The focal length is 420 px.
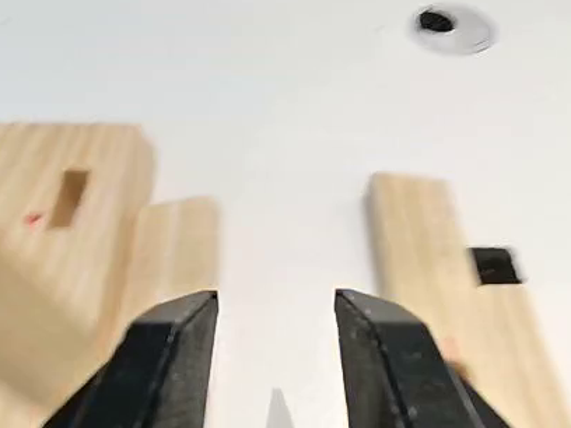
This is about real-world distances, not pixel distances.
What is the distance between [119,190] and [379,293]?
12.7 cm

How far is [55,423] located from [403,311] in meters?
0.062

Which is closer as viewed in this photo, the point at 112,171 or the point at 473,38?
the point at 112,171

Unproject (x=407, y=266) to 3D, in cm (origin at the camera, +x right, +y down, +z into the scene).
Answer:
(5.1, 2.2, 17.7)

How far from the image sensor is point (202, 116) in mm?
259

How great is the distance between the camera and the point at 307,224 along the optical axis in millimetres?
213

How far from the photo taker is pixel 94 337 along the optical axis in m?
0.150

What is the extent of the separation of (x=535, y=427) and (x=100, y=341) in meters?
0.157

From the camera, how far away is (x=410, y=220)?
0.192 m

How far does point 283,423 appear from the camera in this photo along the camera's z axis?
155mm

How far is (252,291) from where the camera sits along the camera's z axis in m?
0.191

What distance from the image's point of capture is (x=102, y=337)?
15.2 centimetres

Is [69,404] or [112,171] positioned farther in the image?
[112,171]

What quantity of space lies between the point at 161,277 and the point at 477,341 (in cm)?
12.6

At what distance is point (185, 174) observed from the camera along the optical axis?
0.233 meters

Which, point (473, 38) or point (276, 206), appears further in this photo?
point (473, 38)

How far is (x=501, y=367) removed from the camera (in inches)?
5.99

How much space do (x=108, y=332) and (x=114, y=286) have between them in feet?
0.066

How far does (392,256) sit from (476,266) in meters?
0.035

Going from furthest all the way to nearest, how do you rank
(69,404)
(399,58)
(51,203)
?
(399,58), (51,203), (69,404)

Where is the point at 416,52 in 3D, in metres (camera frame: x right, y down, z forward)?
(0.085, -0.103, 0.297)

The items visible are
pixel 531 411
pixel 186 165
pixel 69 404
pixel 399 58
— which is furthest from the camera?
pixel 399 58

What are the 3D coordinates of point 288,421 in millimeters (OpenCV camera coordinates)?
(1, 81, 156)
